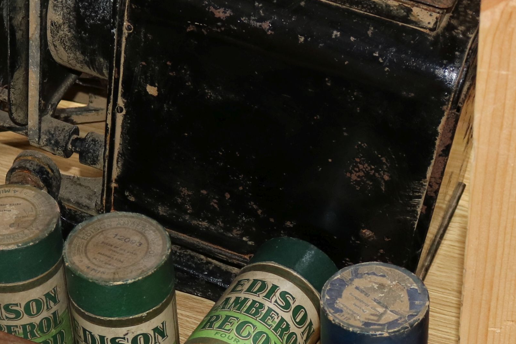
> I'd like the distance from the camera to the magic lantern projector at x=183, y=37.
118.3 cm
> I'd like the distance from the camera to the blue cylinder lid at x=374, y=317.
112.6 cm
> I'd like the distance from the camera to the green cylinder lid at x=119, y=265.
117.2 cm
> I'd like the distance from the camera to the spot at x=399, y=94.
113.5 cm
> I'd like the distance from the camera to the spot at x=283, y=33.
115.3 cm
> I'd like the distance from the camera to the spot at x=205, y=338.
117.6 cm
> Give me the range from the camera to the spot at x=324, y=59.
114.8 cm
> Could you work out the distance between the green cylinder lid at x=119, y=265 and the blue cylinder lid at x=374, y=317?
16.0 cm
